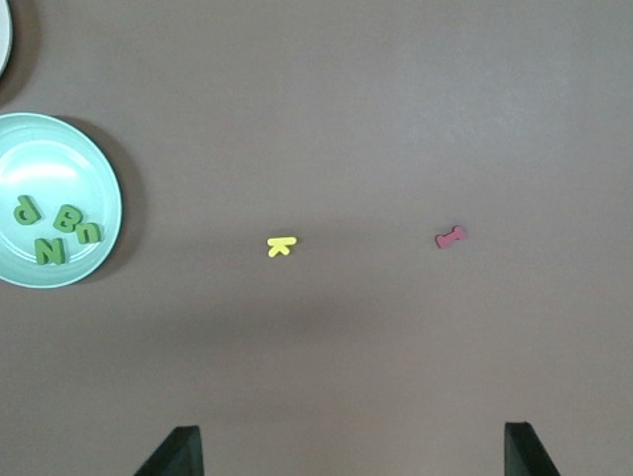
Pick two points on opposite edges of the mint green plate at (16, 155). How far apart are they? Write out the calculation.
True size ~ 19.5 cm
Edges: (41, 116), (41, 287)
Size in the image = 287 - 116 = 171 px
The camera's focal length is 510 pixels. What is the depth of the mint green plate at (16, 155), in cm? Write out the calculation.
Depth = focal length * true size / size in the image = 510 * 19.5 / 171 = 58.2 cm
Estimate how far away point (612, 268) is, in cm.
61.8
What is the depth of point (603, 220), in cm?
60.8
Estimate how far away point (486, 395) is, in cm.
64.3
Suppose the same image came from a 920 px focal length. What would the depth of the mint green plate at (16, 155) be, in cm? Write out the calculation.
Depth = focal length * true size / size in the image = 920 * 19.5 / 171 = 104.9 cm
